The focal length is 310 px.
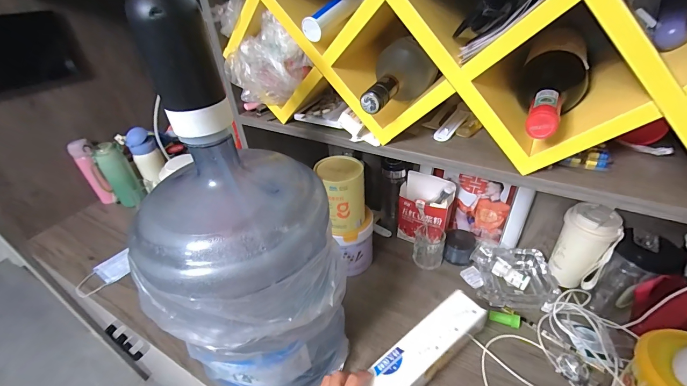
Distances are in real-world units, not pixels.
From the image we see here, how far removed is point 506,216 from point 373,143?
434mm

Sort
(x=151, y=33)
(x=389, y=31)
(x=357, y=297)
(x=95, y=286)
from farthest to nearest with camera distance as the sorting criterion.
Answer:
(x=95, y=286), (x=357, y=297), (x=389, y=31), (x=151, y=33)

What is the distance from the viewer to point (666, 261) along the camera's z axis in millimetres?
538

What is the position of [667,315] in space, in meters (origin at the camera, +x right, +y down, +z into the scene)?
(0.528, 0.200, 0.513)

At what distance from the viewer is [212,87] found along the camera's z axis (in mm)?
325

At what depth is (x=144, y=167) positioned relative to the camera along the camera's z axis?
3.343ft

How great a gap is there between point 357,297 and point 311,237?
35.5 cm

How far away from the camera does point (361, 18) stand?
37.0 centimetres

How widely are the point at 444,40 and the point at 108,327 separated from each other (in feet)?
3.494

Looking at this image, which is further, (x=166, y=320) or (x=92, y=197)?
(x=92, y=197)

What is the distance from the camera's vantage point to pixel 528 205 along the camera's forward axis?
663 millimetres

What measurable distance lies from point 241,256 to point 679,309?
671 mm

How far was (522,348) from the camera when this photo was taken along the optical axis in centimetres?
59.9

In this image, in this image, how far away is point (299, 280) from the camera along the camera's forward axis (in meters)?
0.387

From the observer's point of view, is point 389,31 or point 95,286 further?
point 95,286

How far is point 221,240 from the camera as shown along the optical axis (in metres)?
0.329

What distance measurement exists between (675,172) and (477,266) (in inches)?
17.14

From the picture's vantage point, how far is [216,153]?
14.24 inches

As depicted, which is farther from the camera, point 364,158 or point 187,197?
point 364,158

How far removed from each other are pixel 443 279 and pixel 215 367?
1.654 feet

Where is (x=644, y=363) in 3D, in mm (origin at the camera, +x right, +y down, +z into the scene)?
(435, 246, 454)

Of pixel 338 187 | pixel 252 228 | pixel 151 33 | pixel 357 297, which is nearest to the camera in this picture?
pixel 151 33

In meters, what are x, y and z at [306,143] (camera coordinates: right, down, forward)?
(-0.096, -0.127, 0.804)
